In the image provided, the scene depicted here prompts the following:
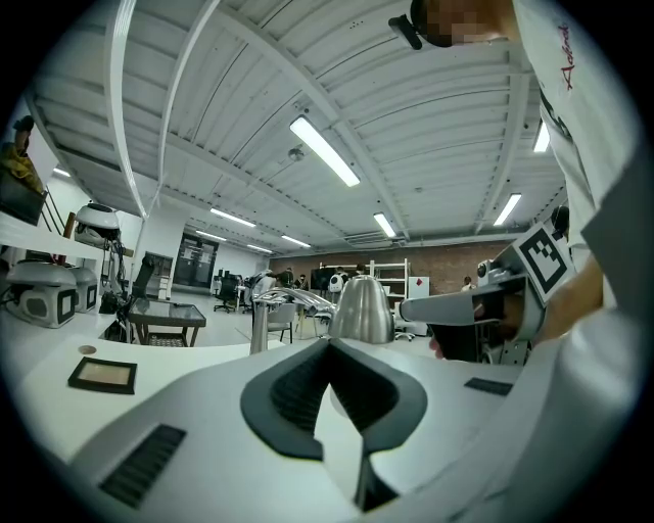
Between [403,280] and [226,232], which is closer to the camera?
[403,280]

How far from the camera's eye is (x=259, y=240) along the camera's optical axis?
18.307 feet

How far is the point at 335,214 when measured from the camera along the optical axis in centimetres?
379.6

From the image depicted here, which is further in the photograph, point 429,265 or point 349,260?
point 349,260

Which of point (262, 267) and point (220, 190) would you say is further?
point (262, 267)

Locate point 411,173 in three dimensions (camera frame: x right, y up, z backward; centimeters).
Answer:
(138.7, 136.4, -208.4)

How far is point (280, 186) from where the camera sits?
283.8 cm

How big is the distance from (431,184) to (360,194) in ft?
4.404

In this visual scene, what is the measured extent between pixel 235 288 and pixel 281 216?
271.8cm

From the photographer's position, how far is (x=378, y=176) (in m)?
2.008

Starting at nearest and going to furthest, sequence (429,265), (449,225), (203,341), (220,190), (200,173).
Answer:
(203,341) < (200,173) < (220,190) < (449,225) < (429,265)

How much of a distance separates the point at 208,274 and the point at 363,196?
5.294m

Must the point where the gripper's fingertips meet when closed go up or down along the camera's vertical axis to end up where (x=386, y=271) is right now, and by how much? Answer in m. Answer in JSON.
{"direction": "down", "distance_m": 0.346}

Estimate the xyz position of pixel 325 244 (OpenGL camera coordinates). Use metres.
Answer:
(0.035, 0.467, -5.193)

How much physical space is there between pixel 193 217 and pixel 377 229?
19.267 ft

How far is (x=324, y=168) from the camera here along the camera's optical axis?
7.506 ft

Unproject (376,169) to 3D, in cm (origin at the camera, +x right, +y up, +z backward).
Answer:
(75.9, 130.3, -199.4)

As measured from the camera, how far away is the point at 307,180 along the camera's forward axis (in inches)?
103.41

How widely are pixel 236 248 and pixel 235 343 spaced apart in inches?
152.12

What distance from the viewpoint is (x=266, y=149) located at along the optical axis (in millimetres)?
1930

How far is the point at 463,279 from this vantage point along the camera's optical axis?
334.1 centimetres

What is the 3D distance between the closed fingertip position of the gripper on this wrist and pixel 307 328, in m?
3.755

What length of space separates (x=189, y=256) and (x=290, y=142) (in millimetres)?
4790

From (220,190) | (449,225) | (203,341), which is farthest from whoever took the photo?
(449,225)

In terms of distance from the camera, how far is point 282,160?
1874 millimetres

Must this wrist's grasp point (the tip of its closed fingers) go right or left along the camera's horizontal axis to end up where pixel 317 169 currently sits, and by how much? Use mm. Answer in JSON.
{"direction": "left", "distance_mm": 125}

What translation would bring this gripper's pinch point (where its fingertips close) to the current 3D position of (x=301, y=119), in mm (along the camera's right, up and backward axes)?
(-221, 1379, -1047)
